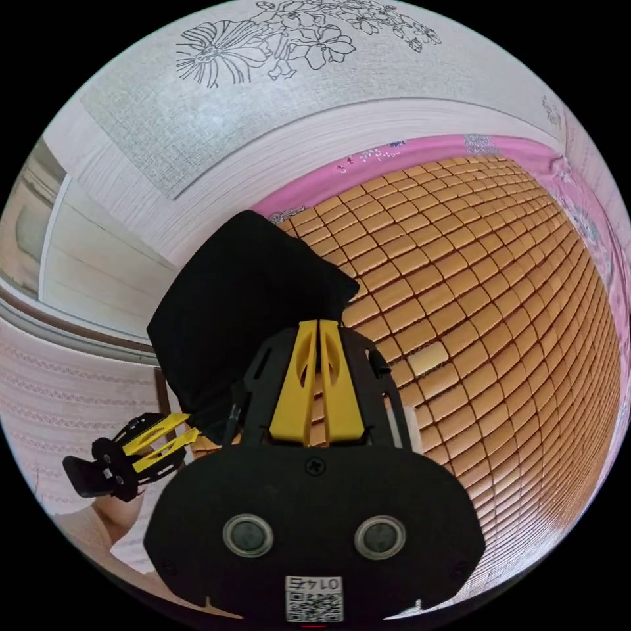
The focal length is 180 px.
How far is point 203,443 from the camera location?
22.0 centimetres
